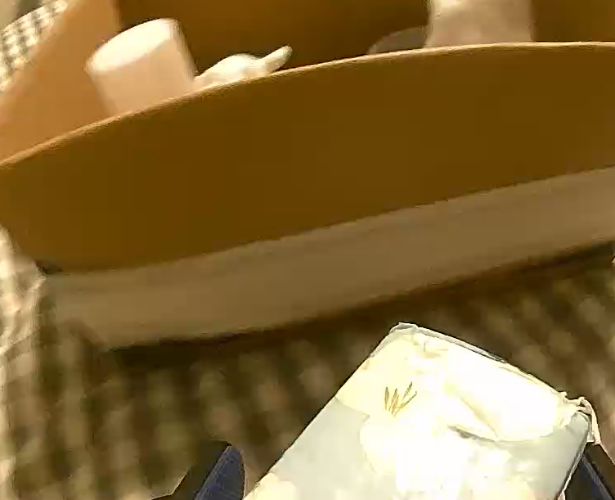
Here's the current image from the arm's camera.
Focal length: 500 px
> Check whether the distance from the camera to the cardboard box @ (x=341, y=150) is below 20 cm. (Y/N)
Y
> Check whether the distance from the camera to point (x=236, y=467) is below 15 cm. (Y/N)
Y
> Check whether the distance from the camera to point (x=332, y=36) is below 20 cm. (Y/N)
N
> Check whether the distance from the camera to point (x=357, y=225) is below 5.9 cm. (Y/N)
N
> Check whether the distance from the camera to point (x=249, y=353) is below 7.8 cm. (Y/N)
N
